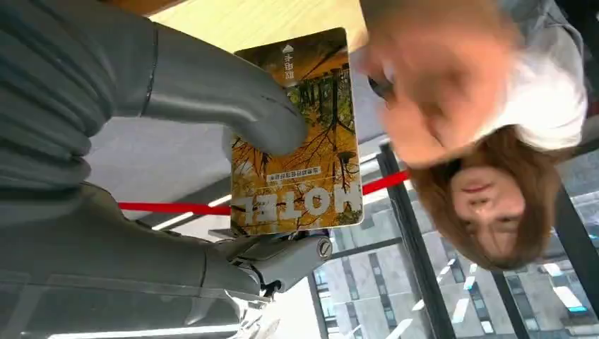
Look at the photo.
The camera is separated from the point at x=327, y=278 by 3.77 metres.
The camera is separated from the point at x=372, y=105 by 2.56 metres.
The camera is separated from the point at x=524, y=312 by 2.51 metres.
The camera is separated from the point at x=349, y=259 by 3.65 metres.
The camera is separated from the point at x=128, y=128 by 2.01 metres.
